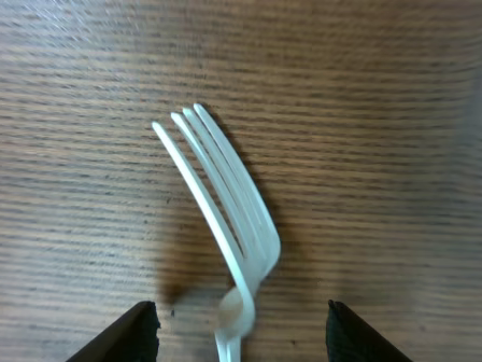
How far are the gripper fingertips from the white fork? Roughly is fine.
19 millimeters from the fingertips.
